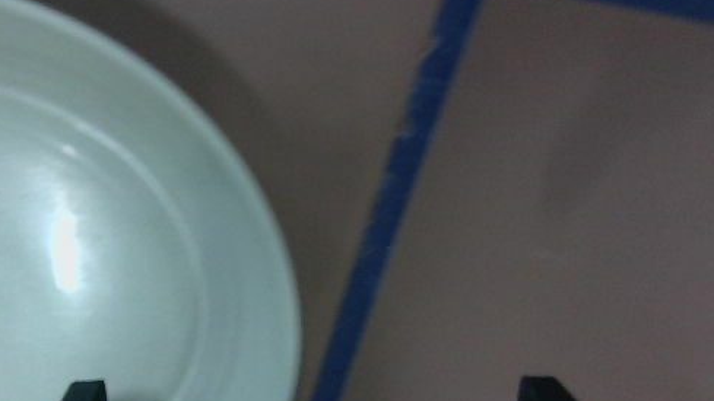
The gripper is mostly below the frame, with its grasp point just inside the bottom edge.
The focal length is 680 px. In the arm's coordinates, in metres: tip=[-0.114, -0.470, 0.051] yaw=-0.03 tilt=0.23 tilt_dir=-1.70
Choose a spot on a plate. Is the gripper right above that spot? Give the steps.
Plate: at (21, 219)
Spot straight below the gripper: (306, 283)
Gap right in the picture ≈ -0.083 m
Gap up in the picture ≈ 0.024 m
Picture right, in the arm's axes = (cos(yaw), sin(yaw)) = (cos(-0.03), sin(-0.03)) = (1.000, -0.030)
Picture up, in the arm's axes = (-sin(yaw), cos(yaw)) = (0.030, 1.000)
Move = gap right × picture right + gap up × picture up = -0.083 × (1.000, -0.030) + 0.024 × (0.030, 1.000) = (-0.082, 0.026) m
Target = tip + move = (-0.114, -0.470) + (-0.082, 0.026) = (-0.196, -0.444) m
Distance to move = √((-0.082)² + 0.026²) = 0.086 m
Lined up (within 0.02 m)? 0.086 ≥ 0.02, so no
